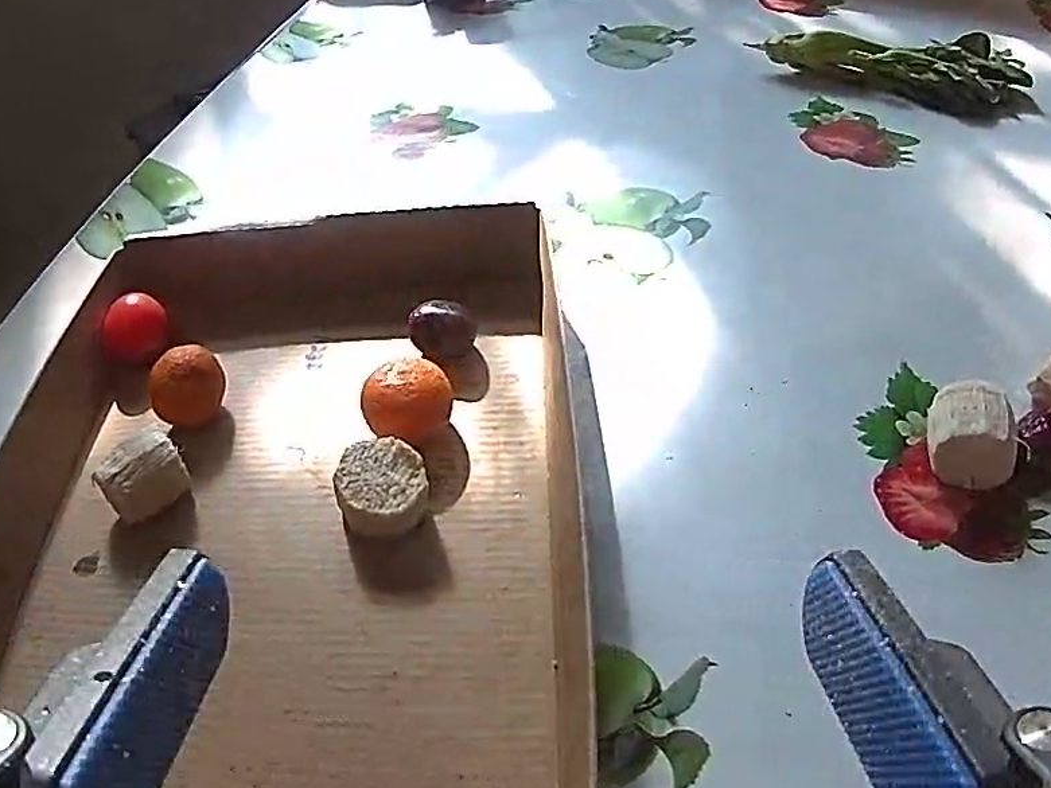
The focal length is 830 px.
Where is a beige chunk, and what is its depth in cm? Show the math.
Pixel: (382, 490)
Edges: (372, 438), (391, 536)
Apparent span = sqrt((391 - 372)^2 + (536 - 438)^2) = 100 px
Physical span ≈ 3.3 cm
Depth = focal length * physical span / apparent span = 830 * 3.3 / 100 = 27.4 cm
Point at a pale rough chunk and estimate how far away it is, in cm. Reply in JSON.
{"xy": [973, 453], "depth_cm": 25.0}
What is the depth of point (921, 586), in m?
0.235
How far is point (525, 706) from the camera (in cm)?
22.0
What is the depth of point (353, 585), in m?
0.255
